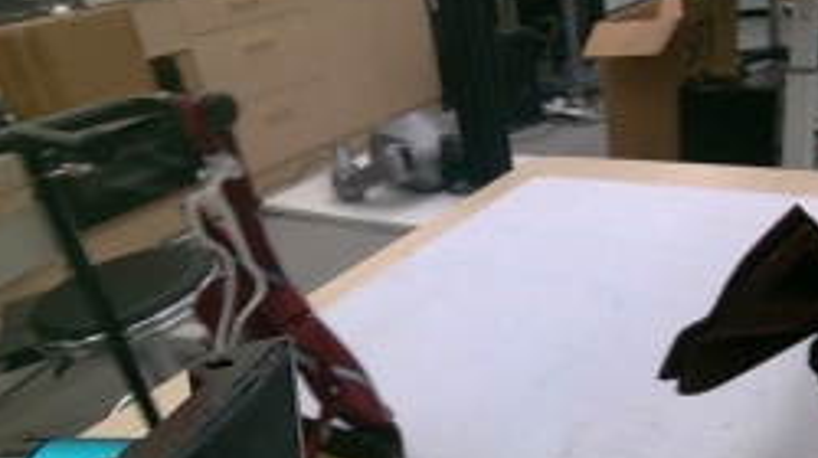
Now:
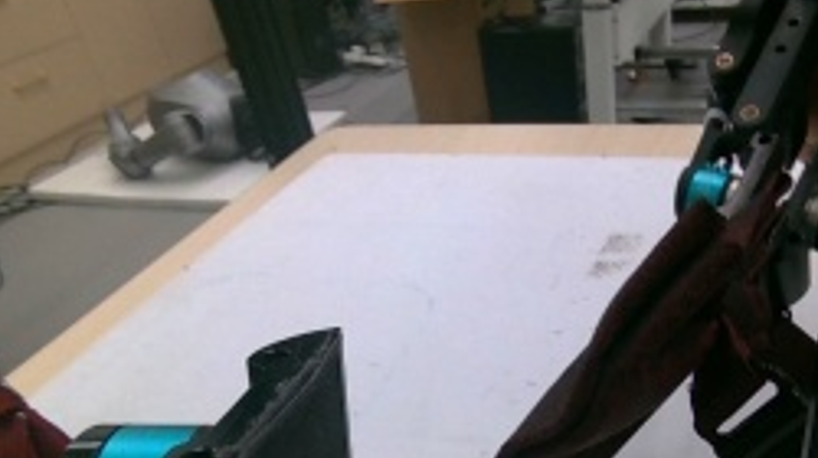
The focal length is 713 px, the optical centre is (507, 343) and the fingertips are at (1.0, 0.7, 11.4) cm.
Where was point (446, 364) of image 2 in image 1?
[628, 351]
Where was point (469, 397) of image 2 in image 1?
[647, 379]
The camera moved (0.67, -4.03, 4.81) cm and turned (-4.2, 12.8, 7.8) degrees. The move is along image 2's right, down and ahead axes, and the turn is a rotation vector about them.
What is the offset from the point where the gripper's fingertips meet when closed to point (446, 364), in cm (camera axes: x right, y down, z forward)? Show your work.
Match in image 1: (628, 351)
Lens distortion: small
Corrected for the turn = (628, 351) rotated by (4.2, -12.8, -7.8) degrees = (464, 293)
Parallax in y = 293 − 364 = -71 px
Pixels from centre = 293 − 343 = -50 px
Depth = (focal length × move down − pixels from centre × move ahead) / parallax = (713 × (-4.03) − (-50) × 4.81) / (-71) = (-2873.39 − (-240.5)) / (-71) = -2632.89 / (-71) = 37.1 cm
Right of the camera = (x − centre x) × depth / focal length = (446 − 507) × 37.1 / 713 = -3.2 cm
Down from the camera = (y − centre y) × depth / focal length = (364 − 343) × 37.1 / 713 = 1.1 cm
From the fingertips = (right, down, depth) − fingertips = (-3.2, 1.1, 37.1) − (1.0, 0.7, 11.4) = (-4.2, 0.4, 25.7) cm
Is that point where the fingertips would close? no
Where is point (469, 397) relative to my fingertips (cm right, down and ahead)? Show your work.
Match in image 1: (647, 379)
Lens distortion: small
Corrected for the turn = (647, 379) rotated by (4.2, -12.8, -7.8) degrees = (486, 318)
Parallax in y = 318 − 397 = -79 px
Pixels from centre = 318 − 343 = -25 px
Depth = (focal length × move down − pixels from centre × move ahead) / parallax = (713 × (-4.03) − (-25) × 4.81) / (-79) = (-2873.39 − (-120.25)) / (-79) = -2753.14 / (-79) = 34.8 cm
Right of the camera = (x − centre x) × depth / focal length = (469 − 507) × 34.8 / 713 = -1.9 cm
Down from the camera = (y − centre y) × depth / focal length = (397 − 343) × 34.8 / 713 = 2.6 cm
From the fingertips = (right, down, depth) − fingertips = (-1.9, 2.6, 34.8) − (1.0, 0.7, 11.4) = (-2.9, 1.9, 23.4) cm
Is that point where the fingertips would close? no
